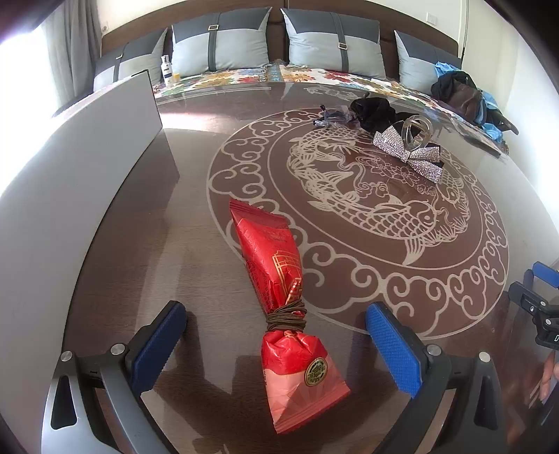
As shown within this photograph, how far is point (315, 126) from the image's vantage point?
0.798 ft

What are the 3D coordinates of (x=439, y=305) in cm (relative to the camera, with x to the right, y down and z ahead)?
(11.3, 4.3, 11.0)

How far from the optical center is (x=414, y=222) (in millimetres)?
152

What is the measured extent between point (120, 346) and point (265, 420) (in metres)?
0.077

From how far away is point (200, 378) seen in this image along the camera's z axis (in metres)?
0.093

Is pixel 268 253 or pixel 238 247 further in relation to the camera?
pixel 238 247

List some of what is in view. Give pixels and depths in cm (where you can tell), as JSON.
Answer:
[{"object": "brown hair tie", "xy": [287, 316]}, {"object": "rhinestone bow clip", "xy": [407, 151], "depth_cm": 18.3}, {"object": "brown round table", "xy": [196, 265], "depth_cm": 13.2}, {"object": "white bottle", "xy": [166, 70]}, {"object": "dark bag", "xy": [461, 94]}, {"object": "black scrunchie", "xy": [372, 111], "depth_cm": 20.2}]

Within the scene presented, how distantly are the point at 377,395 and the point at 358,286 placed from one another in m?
0.068

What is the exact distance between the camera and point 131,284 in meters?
0.123

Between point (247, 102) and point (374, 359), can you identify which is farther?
point (247, 102)

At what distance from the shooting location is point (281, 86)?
370 mm

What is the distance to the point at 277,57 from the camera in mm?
862

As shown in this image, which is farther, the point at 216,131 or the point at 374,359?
the point at 216,131

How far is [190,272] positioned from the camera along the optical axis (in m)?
0.129

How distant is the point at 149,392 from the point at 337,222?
167 millimetres

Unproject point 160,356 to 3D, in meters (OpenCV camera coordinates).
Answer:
(-0.050, 0.051, 0.076)

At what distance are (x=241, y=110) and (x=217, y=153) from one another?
128 mm

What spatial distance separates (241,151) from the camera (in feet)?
0.677
